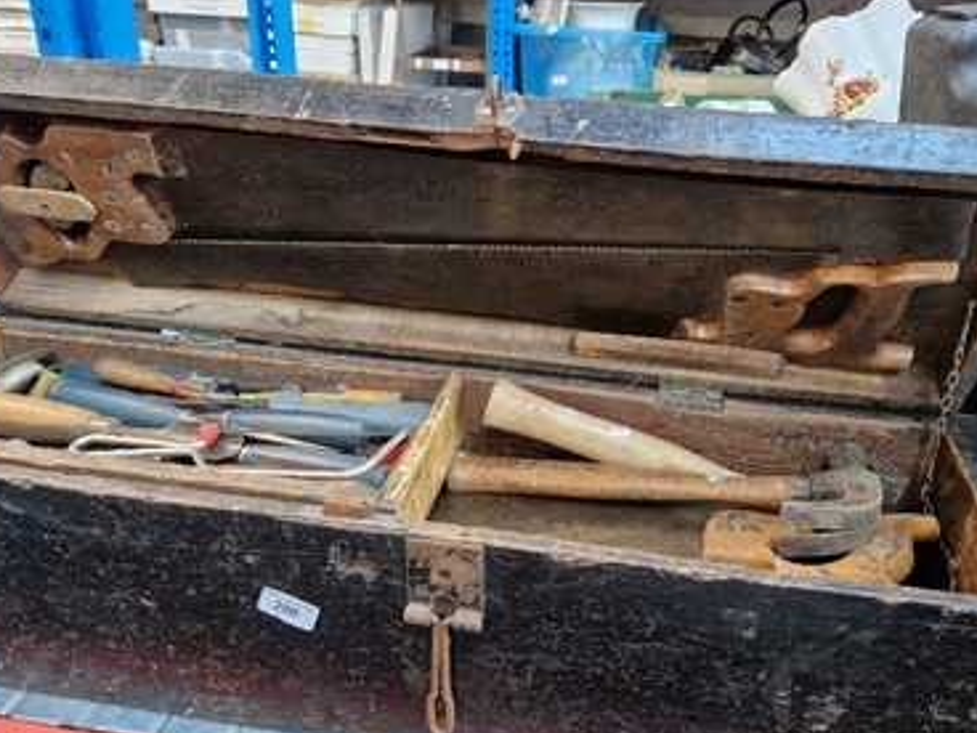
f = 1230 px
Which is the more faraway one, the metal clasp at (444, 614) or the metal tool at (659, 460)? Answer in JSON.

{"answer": "metal tool"}

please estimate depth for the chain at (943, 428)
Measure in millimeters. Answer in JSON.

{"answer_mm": 974}

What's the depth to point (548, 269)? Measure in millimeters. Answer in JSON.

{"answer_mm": 1008}

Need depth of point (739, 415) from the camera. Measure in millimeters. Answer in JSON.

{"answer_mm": 1016}

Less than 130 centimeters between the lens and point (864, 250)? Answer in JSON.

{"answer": true}

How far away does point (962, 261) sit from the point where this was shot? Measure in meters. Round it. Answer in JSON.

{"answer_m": 0.92}

